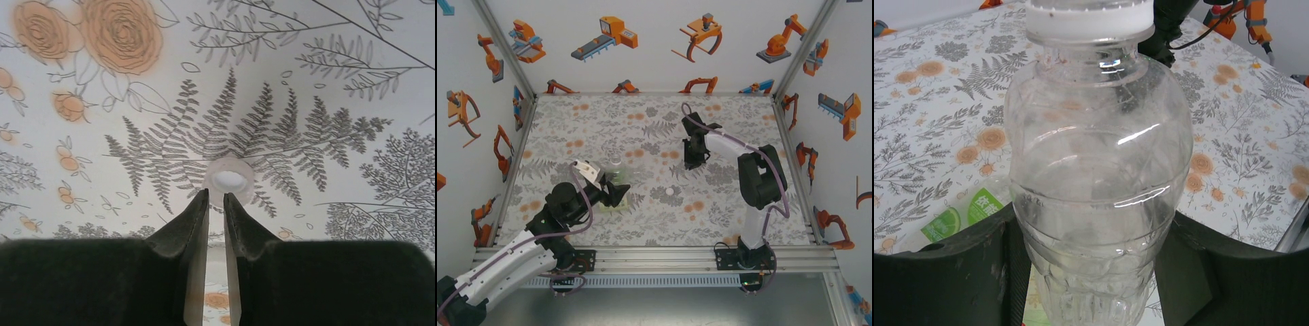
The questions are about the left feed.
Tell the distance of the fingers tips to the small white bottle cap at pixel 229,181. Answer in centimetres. 1.9
